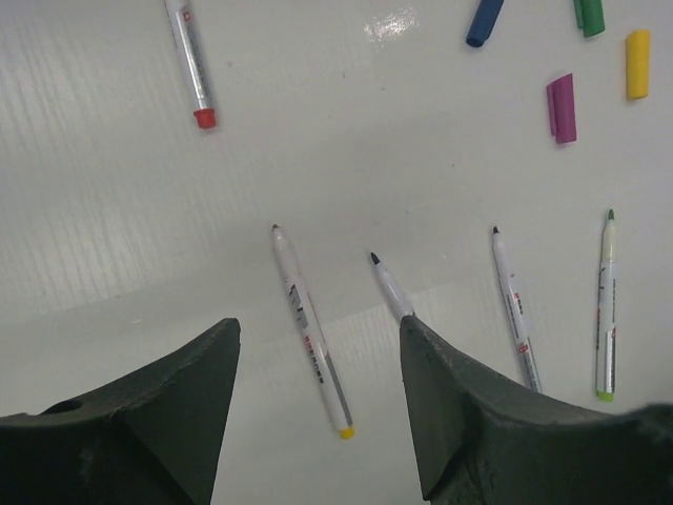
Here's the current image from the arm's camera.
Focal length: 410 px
Q: If the robot picked up the green cap at pixel 594,26, would it need to carry it left or right to reach the blue cap at pixel 485,20?
A: left
B: right
A: A
Q: Going by the photo, to move the blue cap at pixel 485,20 to where the yellow cap at pixel 638,39 is, would you go right or left?
A: left
B: right
A: B
Q: Tell me if the purple cap at pixel 559,92 is on the left or right side of the fingertips as seen in the image.
A: left
B: right
A: B
